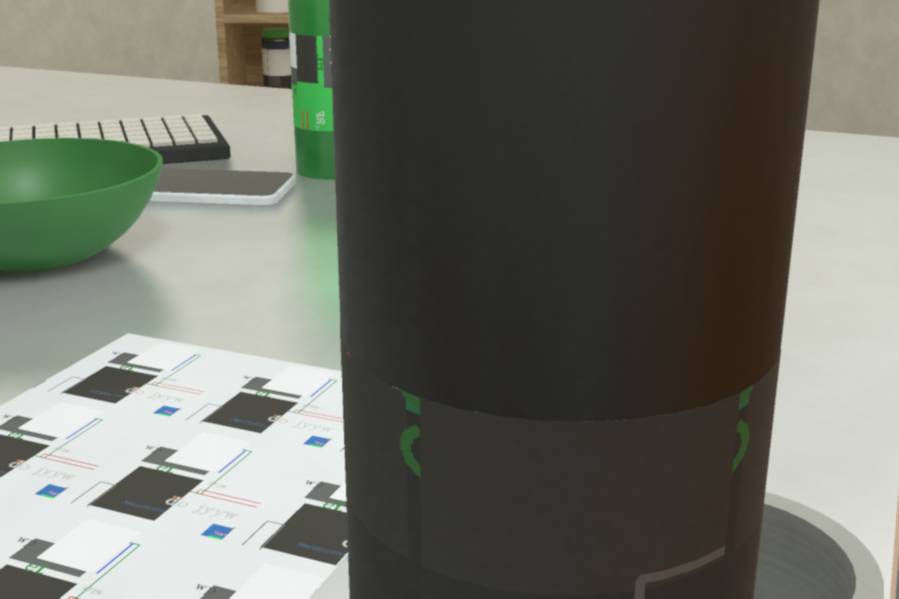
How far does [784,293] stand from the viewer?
0.213 metres

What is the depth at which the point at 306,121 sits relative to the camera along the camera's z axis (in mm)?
928

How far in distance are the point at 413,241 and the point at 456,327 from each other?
1.6 cm

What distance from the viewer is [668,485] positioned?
202 mm

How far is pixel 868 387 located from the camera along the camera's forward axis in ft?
1.870

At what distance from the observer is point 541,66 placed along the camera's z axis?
0.174 meters

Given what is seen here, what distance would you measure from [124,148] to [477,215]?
0.672 meters

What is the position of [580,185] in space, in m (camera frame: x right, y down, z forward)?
(0.020, -0.018, 0.180)

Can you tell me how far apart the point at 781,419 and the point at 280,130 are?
690 millimetres

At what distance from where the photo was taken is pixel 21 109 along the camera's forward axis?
1201 mm

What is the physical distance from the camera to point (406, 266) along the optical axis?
19.6 centimetres

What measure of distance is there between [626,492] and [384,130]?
0.074 metres

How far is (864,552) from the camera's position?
0.349 m

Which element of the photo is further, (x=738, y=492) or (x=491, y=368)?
(x=738, y=492)

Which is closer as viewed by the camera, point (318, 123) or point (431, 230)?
point (431, 230)

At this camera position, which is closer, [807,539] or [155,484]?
[807,539]

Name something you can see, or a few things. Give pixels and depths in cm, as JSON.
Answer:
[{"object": "phone", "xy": [222, 186], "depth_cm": 88.9}]

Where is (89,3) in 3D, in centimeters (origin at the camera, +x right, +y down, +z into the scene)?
(-101.7, -83.7, 326.9)
